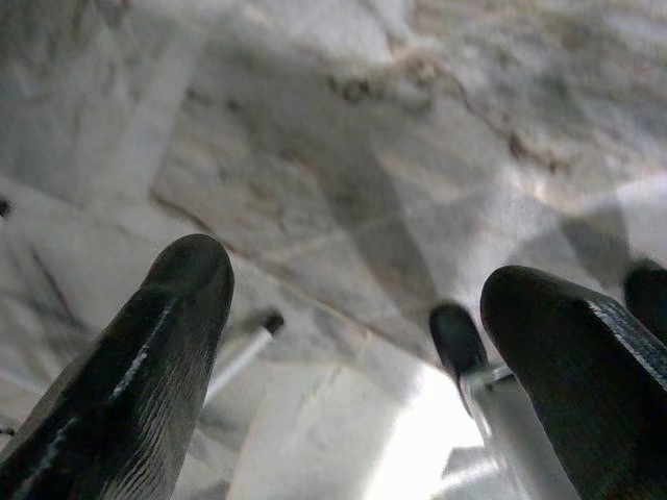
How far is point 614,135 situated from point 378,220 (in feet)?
1.249

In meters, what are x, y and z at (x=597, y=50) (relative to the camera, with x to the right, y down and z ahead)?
(0.402, -0.309, 0.646)

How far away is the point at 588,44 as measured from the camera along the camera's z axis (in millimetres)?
647

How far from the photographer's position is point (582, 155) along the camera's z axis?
647mm

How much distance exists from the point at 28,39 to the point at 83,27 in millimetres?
129

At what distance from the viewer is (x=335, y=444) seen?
697mm

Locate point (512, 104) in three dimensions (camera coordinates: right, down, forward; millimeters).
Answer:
(274, -229, 659)

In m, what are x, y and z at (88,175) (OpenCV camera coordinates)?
(-0.483, -0.147, 0.821)

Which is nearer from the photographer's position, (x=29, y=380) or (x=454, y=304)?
(x=454, y=304)

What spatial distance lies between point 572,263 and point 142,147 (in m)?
0.759

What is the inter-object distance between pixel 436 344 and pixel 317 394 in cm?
21.0

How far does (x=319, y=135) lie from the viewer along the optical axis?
697mm

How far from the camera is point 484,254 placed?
662 mm

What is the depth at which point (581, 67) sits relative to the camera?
648 millimetres

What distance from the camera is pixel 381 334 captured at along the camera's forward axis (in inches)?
26.84

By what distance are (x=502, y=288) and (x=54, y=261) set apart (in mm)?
937

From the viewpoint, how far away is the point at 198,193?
0.728m

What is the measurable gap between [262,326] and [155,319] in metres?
0.630

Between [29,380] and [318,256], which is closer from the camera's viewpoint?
[318,256]

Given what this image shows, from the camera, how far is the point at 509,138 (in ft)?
2.159

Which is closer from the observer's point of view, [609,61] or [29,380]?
[609,61]
